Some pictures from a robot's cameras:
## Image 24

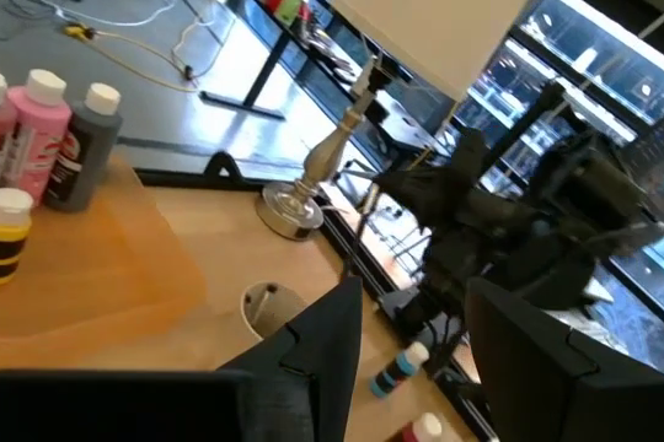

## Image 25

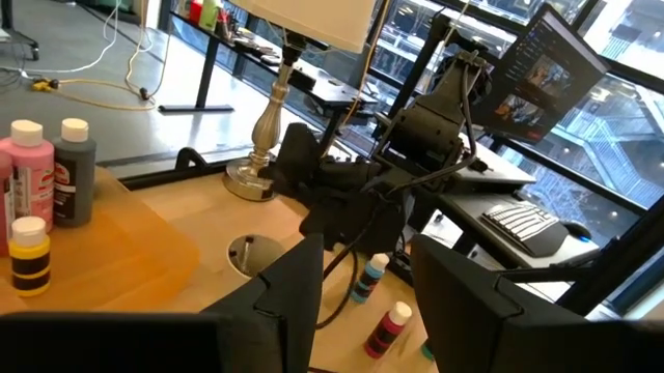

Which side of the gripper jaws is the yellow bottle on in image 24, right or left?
left
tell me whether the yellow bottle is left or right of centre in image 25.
left
